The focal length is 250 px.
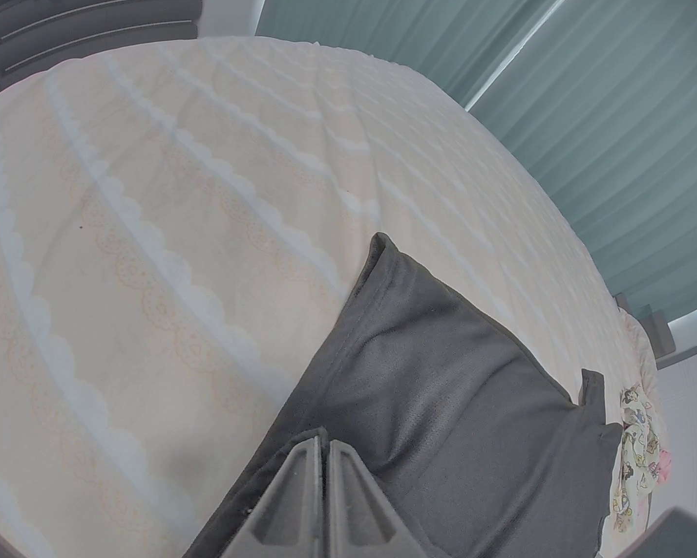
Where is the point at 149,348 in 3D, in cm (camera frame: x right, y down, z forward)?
(-9.6, 3.1, 9.7)

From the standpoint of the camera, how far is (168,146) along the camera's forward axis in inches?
6.53

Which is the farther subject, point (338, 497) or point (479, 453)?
point (479, 453)

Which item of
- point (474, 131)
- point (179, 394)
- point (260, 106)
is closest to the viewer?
point (179, 394)

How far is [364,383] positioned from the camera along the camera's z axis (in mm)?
134

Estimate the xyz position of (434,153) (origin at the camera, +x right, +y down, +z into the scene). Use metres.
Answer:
(0.144, -0.210, 0.400)

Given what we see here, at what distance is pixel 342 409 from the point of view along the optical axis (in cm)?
12.2

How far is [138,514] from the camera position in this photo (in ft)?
0.188

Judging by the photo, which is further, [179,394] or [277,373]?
[277,373]

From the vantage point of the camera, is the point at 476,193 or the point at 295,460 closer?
the point at 295,460

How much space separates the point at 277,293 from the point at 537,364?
282mm

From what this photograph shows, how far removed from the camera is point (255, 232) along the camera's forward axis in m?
0.161

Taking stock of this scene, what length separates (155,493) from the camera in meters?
0.066

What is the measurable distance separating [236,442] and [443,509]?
0.134 metres

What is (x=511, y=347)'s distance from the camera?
21.9cm

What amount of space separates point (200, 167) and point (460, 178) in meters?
0.381

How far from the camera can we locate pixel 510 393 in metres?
0.195

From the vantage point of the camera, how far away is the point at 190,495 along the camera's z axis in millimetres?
74

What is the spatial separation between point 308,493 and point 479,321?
20.5 centimetres

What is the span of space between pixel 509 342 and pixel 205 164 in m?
0.308

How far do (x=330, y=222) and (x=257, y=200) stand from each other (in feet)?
0.188

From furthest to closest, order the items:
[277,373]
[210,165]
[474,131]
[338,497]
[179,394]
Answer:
[474,131] → [210,165] → [277,373] → [179,394] → [338,497]

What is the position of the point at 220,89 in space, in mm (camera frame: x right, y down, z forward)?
(-143, -229, 242)
